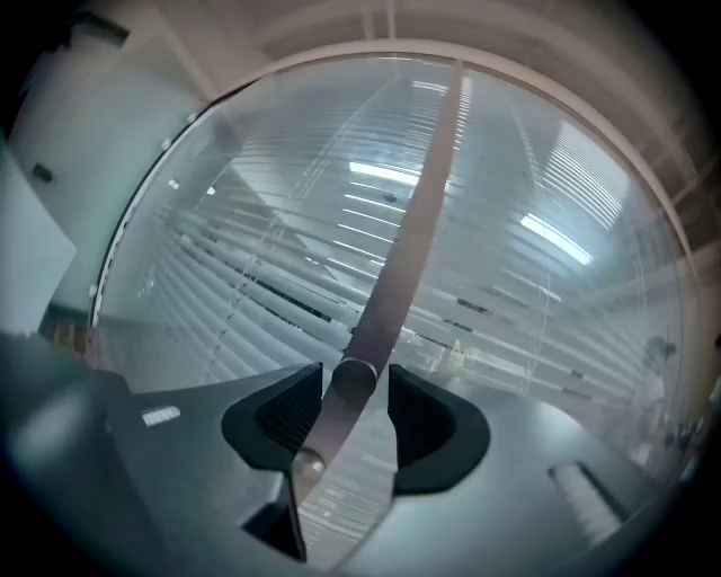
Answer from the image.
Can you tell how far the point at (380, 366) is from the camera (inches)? Its depth is about 4.1 inches.
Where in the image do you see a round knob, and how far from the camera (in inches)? (354, 379), 3.9 inches
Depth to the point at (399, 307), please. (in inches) I'd say 4.3 inches.
